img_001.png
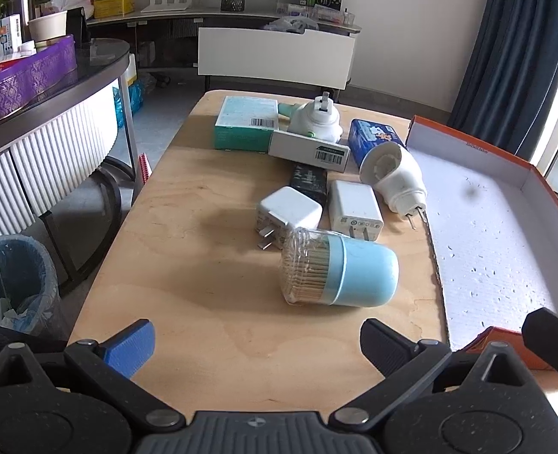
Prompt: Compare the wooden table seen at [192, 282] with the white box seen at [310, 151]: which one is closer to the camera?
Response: the wooden table

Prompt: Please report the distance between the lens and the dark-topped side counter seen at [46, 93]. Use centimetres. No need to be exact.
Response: about 32 cm

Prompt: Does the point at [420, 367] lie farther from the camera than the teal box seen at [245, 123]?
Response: no

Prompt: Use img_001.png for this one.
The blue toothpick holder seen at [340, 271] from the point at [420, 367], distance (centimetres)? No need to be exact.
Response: about 11 cm

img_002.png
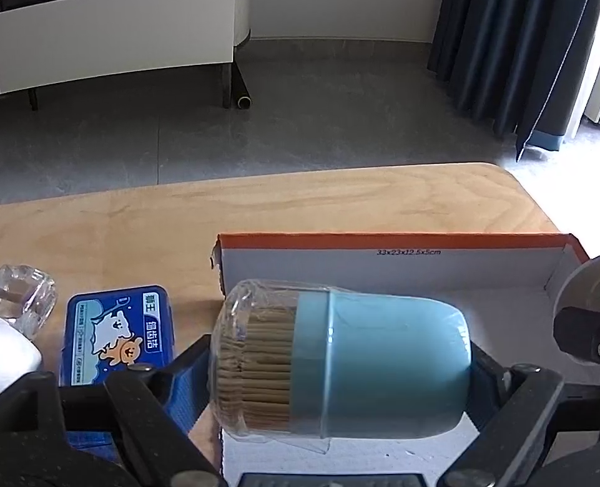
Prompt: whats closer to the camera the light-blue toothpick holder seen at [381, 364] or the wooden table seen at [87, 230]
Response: the light-blue toothpick holder

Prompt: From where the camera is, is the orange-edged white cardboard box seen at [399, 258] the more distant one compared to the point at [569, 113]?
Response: no

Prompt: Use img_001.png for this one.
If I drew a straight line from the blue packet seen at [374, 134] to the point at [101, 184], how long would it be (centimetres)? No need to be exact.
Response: about 82 cm

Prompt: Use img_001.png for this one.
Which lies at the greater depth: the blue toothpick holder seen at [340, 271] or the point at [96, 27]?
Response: the point at [96, 27]

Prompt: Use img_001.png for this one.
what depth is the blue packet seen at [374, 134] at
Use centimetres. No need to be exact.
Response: about 36 cm

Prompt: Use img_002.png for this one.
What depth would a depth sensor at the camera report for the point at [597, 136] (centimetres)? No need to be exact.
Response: about 136 cm

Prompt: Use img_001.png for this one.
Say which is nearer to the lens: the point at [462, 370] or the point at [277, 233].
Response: the point at [462, 370]

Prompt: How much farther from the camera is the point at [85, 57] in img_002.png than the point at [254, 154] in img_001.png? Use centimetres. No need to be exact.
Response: 59 cm

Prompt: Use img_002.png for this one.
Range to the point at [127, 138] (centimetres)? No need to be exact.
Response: about 113 cm

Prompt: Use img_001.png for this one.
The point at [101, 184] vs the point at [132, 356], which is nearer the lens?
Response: the point at [132, 356]

